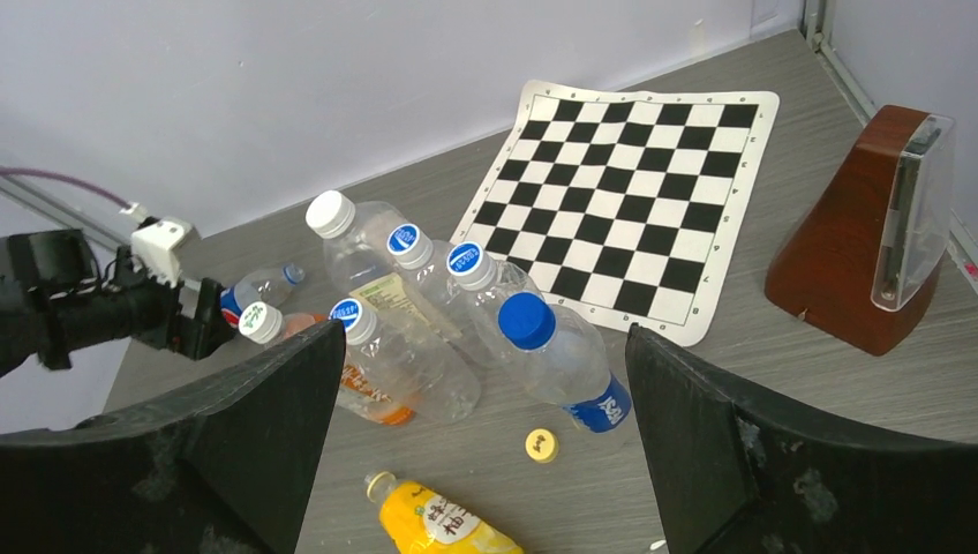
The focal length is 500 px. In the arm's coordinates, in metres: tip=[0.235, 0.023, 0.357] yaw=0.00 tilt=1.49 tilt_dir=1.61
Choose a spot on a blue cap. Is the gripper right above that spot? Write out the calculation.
Blue cap: at (527, 320)
Spot straight below the gripper: (656, 513)
Gap right in the image ≈ -0.025 m
Gap up in the image ≈ 0.070 m
Image right, in the arm's axes = (cos(yaw), sin(yaw)) = (cos(0.00), sin(0.00)) = (1.000, 0.000)
Image up, in the arm's axes = (-sin(yaw), cos(yaw)) = (0.000, 1.000)
Move = gap right · image right + gap up · image up = -0.025 · (1.000, 0.000) + 0.070 · (0.000, 1.000) = (-0.025, 0.070) m
New position = tip + move = (0.235, 0.023) + (-0.025, 0.070) = (0.210, 0.093) m
Distance to move = √((-0.025)² + 0.070²) = 0.074 m
Lined up (within 0.02 m)? 0.074 ≥ 0.02, so no
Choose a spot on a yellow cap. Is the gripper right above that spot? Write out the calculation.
Yellow cap: at (541, 439)
Spot straight below the gripper: (656, 513)
Gap right in the image ≈ -0.094 m
Gap up in the image ≈ 0.070 m
Image right, in the arm's axes = (cos(yaw), sin(yaw)) = (cos(0.00), sin(0.00)) = (1.000, 0.000)
Image up, in the arm's axes = (-sin(yaw), cos(yaw)) = (0.000, 1.000)
Move = gap right · image right + gap up · image up = -0.094 · (1.000, 0.000) + 0.070 · (0.000, 1.000) = (-0.094, 0.070) m
New position = tip + move = (0.235, 0.023) + (-0.094, 0.070) = (0.141, 0.093) m
Distance to move = √((-0.094)² + 0.070²) = 0.117 m
Lined up (within 0.02 m)? 0.117 ≥ 0.02, so no
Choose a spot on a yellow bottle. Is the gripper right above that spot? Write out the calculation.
Yellow bottle: at (429, 525)
Spot straight below the gripper: (656, 513)
Gap right in the image ≈ -0.184 m
Gap up in the image ≈ -0.006 m
Image right, in the arm's axes = (cos(yaw), sin(yaw)) = (cos(0.00), sin(0.00)) = (1.000, 0.000)
Image up, in the arm's axes = (-sin(yaw), cos(yaw)) = (0.000, 1.000)
Move = gap right · image right + gap up · image up = -0.184 · (1.000, 0.000) + (-0.006) · (0.000, 1.000) = (-0.184, -0.006) m
New position = tip + move = (0.235, 0.023) + (-0.184, -0.006) = (0.051, 0.017) m
Distance to move = √((-0.184)² + (-0.006)²) = 0.184 m
Lined up (within 0.02 m)? 0.184 ≥ 0.02, so no
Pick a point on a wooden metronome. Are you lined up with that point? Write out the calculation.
Wooden metronome: at (854, 270)
Spot straight below the gripper: (656, 513)
Gap right in the image ≈ 0.179 m
Gap up in the image ≈ 0.138 m
Image right, in the arm's axes = (cos(yaw), sin(yaw)) = (cos(0.00), sin(0.00)) = (1.000, 0.000)
Image up, in the arm's axes = (-sin(yaw), cos(yaw)) = (0.000, 1.000)
Move = gap right · image right + gap up · image up = 0.179 · (1.000, 0.000) + 0.138 · (0.000, 1.000) = (0.179, 0.138) m
New position = tip + move = (0.235, 0.023) + (0.179, 0.138) = (0.414, 0.161) m
Distance to move = √(0.179² + 0.138²) = 0.226 m
Lined up (within 0.02 m)? 0.226 ≥ 0.02, so no
